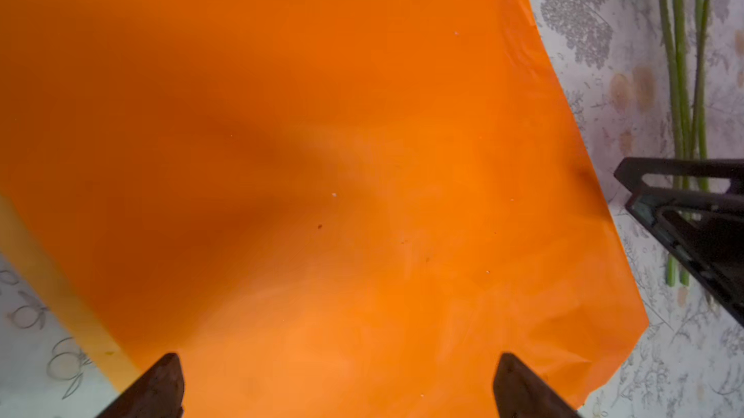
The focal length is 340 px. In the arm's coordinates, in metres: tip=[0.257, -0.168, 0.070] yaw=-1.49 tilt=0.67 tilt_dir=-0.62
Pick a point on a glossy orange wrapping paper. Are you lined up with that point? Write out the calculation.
Glossy orange wrapping paper: at (226, 54)
Spot straight below the gripper: (271, 303)
Error right in the picture ≈ -0.020 m
Error up in the picture ≈ 0.099 m
Picture right, in the arm's axes = (cos(yaw), sin(yaw)) = (cos(-1.49), sin(-1.49)) = (0.081, -0.997)
Picture up, in the arm's axes = (-sin(yaw), cos(yaw)) = (0.997, 0.081)
Move = error right · picture right + error up · picture up = -0.020 · (0.081, -0.997) + 0.099 · (0.997, 0.081) = (0.097, 0.028) m
Target = tip + move = (0.257, -0.168) + (0.097, 0.028) = (0.354, -0.140) m
Distance to move = √(0.097² + 0.028²) = 0.101 m
Lined up (within 0.02 m)? 0.101 ≥ 0.02, so no
